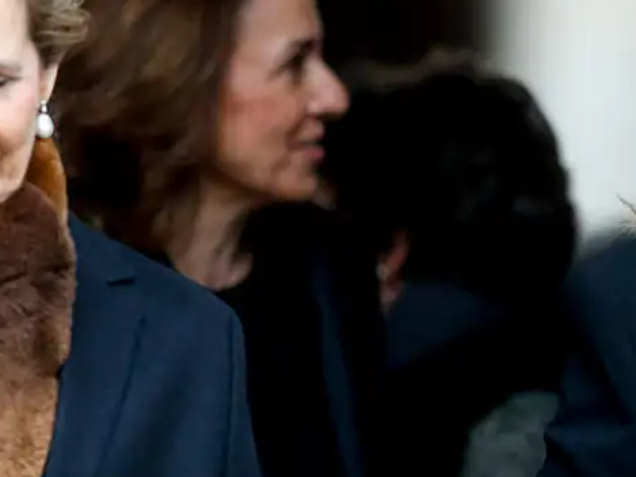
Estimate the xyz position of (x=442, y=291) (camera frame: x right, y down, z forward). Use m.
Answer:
(0.19, 0.08, 8.97)

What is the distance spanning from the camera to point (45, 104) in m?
6.71

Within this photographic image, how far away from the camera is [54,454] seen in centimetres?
641

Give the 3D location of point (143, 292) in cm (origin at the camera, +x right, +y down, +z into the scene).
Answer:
(-20, 6, 673)

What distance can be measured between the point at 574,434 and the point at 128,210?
7.17 feet

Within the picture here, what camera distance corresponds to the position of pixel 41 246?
6.60m

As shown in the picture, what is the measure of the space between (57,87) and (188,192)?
28 centimetres

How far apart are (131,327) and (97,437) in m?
0.22

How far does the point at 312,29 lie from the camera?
8.88 m

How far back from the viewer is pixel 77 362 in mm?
6547

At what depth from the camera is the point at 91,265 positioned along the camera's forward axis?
22.1ft

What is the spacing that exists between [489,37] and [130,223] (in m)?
5.06

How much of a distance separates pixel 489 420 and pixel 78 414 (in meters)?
2.39

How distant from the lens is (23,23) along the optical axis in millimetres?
6513

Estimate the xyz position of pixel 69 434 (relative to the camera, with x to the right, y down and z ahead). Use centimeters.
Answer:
(-28, 22, 645)

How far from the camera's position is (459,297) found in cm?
896

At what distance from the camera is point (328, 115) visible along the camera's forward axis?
350 inches
